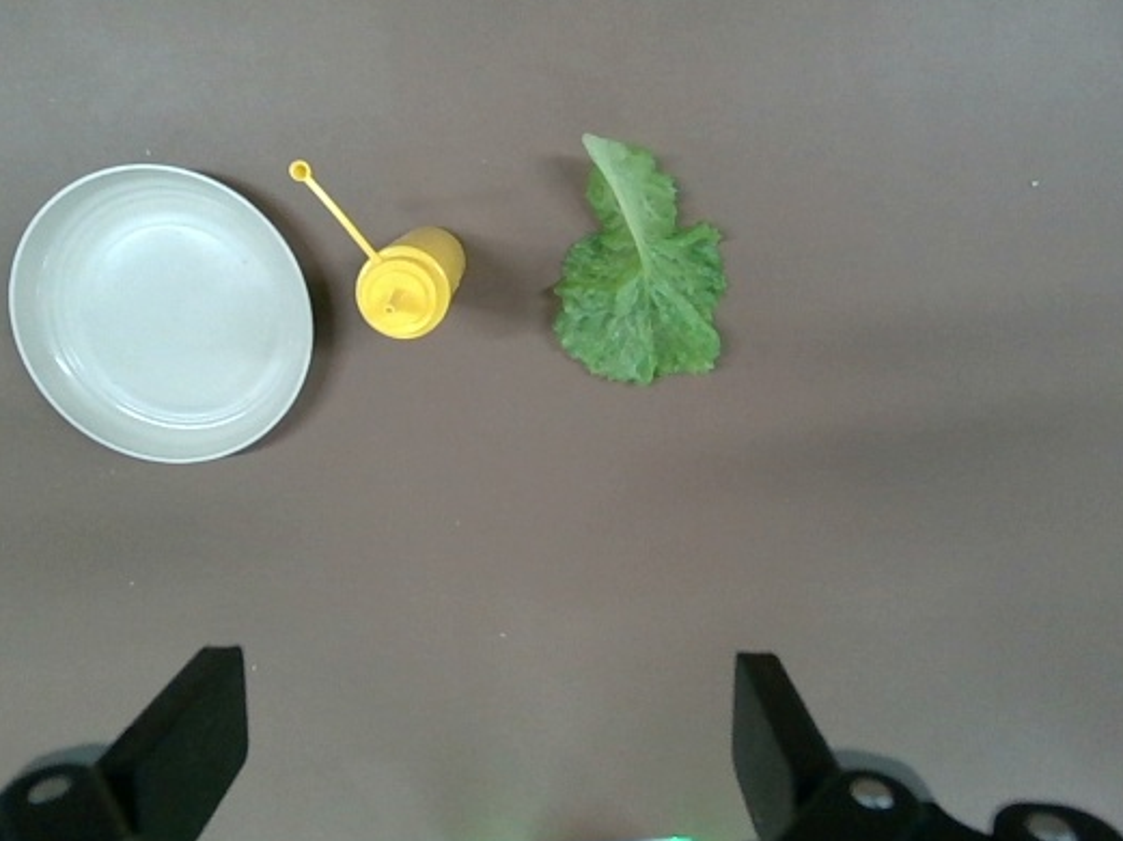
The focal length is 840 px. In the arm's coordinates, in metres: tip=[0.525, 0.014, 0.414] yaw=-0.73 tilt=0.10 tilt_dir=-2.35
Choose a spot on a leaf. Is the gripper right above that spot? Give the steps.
Leaf: pixel (641, 287)
Where the gripper would land: (533, 325)
Error right in the picture ≈ 0.070 m
Error up in the picture ≈ 0.028 m
Picture right, in the arm's axes = (cos(yaw), sin(yaw)) = (cos(-0.73), sin(-0.73)) = (0.745, -0.667)
Picture up, in the arm's axes = (-sin(yaw), cos(yaw)) = (0.667, 0.745)
Move = error right × picture right + error up × picture up = 0.070 × (0.745, -0.667) + 0.028 × (0.667, 0.745) = (0.071, -0.026) m
New position = tip + move = (0.525, 0.014) + (0.071, -0.026) = (0.596, -0.012) m
Distance to move = √(0.071² + (-0.026)²) = 0.076 m
Lined up (within 0.02 m)? 0.076 ≥ 0.02, so no
